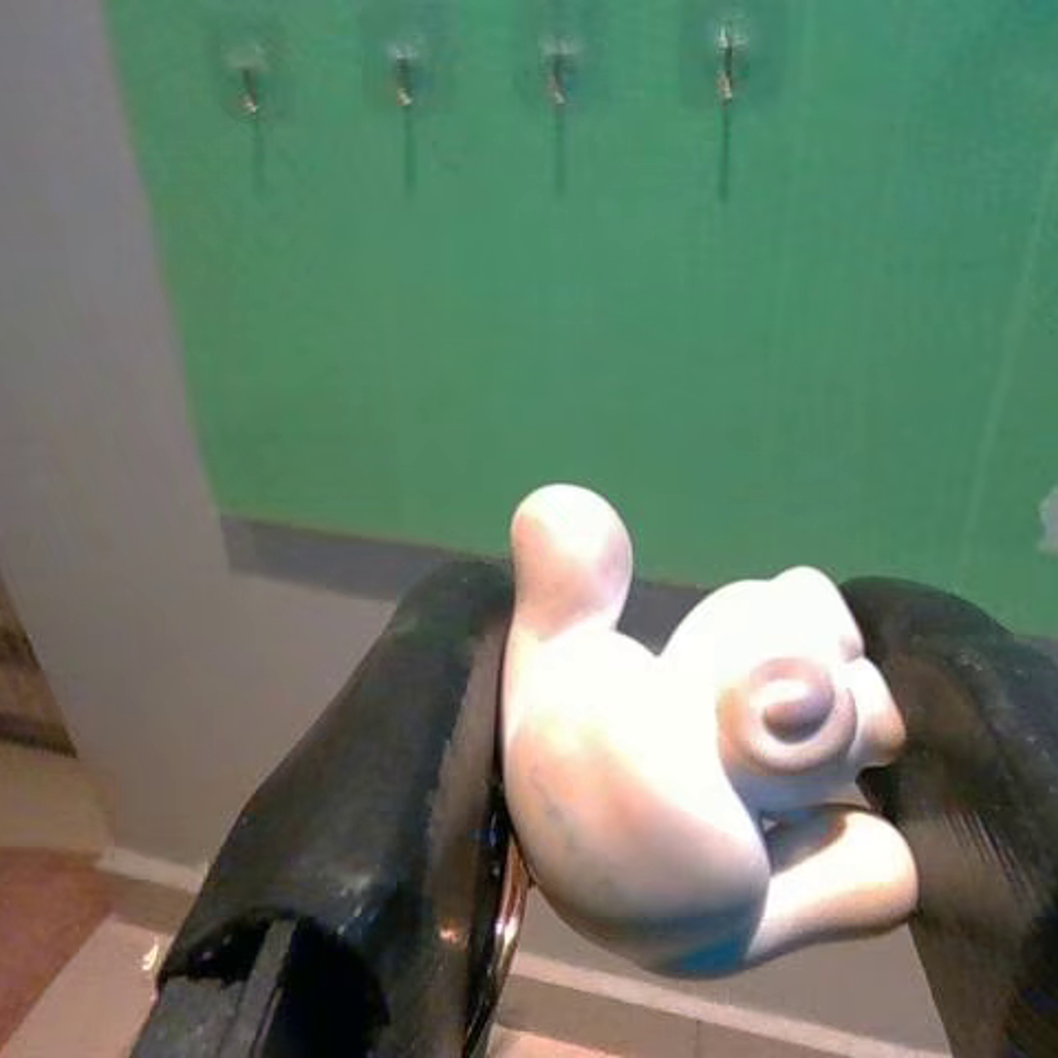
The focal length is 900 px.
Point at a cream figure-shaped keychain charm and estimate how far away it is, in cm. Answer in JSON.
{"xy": [679, 781], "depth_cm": 6.7}
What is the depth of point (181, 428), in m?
0.672
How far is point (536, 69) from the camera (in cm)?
46.3
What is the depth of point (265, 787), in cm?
6.3
